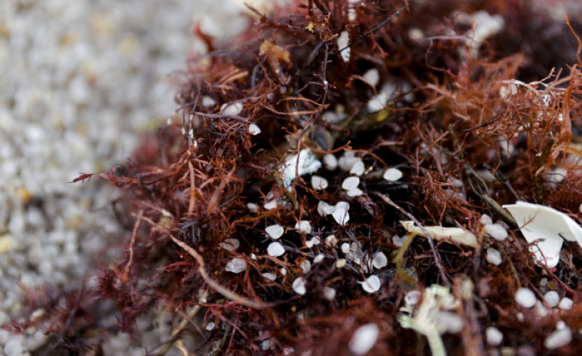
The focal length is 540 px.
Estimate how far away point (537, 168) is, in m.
0.10
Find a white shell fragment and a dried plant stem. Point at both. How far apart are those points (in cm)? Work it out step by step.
White shell fragment: pixel (443, 234), depth ≈ 9.4 cm
Dried plant stem: pixel (216, 284), depth ≈ 8.8 cm
Offset in the image plane ≈ 4.0 cm
Depth offset = 9.4 − 8.8 = 0.6 cm
Straight-line distance = √(offset in the image plane² + depth offset²) = √(4.0² + 0.6²) = 4.0 cm
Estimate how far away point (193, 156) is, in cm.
9.9
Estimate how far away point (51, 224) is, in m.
0.13
